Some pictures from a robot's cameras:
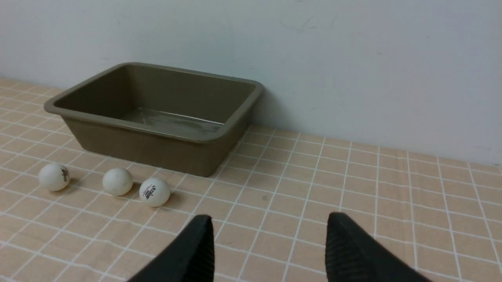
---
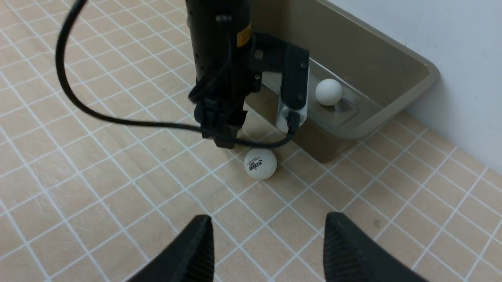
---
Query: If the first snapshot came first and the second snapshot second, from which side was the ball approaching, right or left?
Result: left
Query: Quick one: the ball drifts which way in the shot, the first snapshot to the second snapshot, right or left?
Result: right
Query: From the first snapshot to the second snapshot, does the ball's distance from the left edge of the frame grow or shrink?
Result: grow
